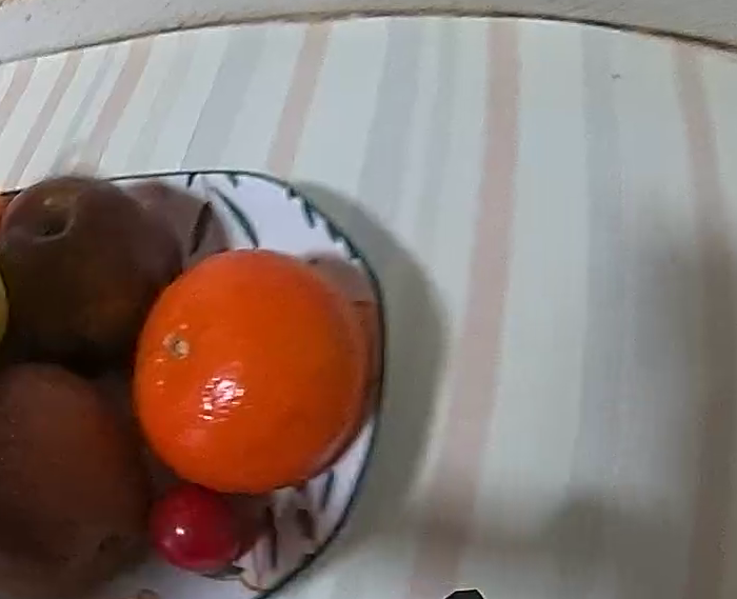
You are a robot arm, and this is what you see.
* **camera range to pixel column 33, row 267:** 17.0 centimeters
* **pixel column 637, row 408 distance from viewpoint:** 19.0 centimeters
* **pixel column 483, row 304 depth (from camera):** 21.4 centimeters
* **less depth (pixel column 549, row 477 vs pixel column 20, row 86):** pixel column 549, row 477
